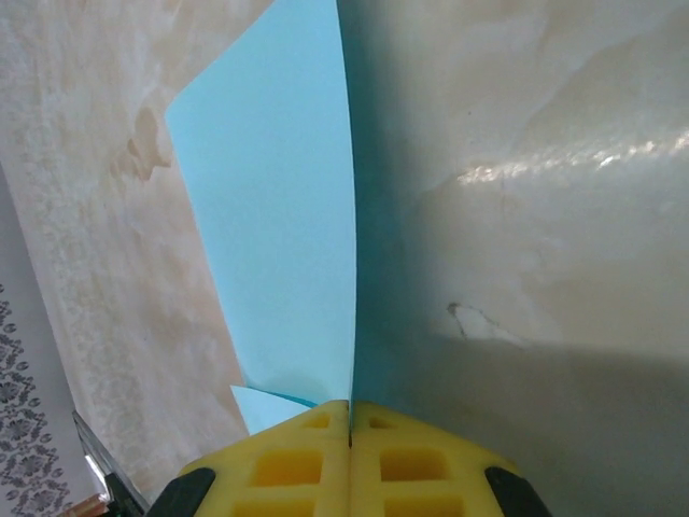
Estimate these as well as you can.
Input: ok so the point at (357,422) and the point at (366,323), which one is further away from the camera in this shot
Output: the point at (366,323)
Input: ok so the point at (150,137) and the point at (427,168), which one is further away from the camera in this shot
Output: the point at (150,137)
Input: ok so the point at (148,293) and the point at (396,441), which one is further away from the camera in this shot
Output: the point at (148,293)
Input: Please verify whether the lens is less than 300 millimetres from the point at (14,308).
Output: no
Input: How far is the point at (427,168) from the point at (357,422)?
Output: 50 millimetres
